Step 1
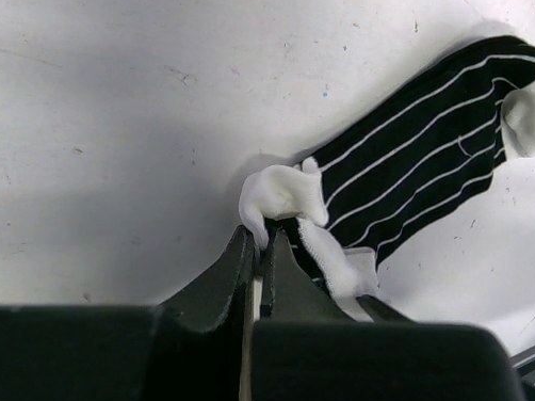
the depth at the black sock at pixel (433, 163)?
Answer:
It's roughly 19.1 cm from the lens.
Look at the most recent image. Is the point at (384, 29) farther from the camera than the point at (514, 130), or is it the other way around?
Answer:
The point at (514, 130) is more distant.
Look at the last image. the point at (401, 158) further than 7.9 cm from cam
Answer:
Yes.
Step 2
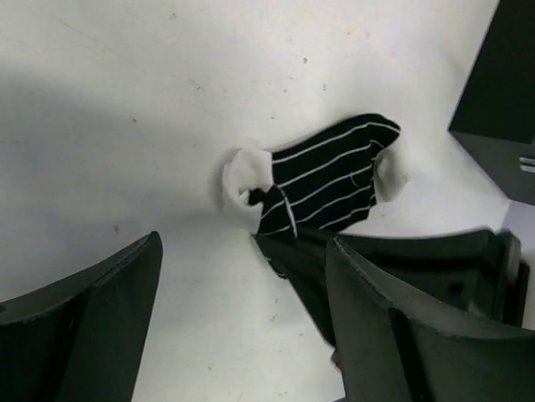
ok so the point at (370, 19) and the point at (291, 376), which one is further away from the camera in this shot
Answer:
I'd go with the point at (291, 376).
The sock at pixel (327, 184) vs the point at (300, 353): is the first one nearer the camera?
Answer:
Yes.
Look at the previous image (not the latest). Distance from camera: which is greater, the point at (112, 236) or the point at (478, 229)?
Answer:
It's the point at (478, 229).
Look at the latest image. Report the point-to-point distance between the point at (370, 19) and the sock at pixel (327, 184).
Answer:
Looks like 11.4 cm.
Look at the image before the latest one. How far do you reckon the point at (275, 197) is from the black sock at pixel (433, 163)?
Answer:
Roughly 8.8 cm.
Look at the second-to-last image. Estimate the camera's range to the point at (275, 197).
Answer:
14.8 cm, roughly.
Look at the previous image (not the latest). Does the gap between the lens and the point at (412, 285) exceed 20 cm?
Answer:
Yes.
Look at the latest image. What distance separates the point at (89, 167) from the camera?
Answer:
Roughly 15.7 cm from the viewpoint.
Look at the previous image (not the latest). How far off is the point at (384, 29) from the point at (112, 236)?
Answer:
I get 12.0 cm.
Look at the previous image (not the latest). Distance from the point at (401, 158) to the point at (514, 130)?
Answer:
~7.9 cm
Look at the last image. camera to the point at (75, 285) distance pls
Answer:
Roughly 9.1 cm from the viewpoint.
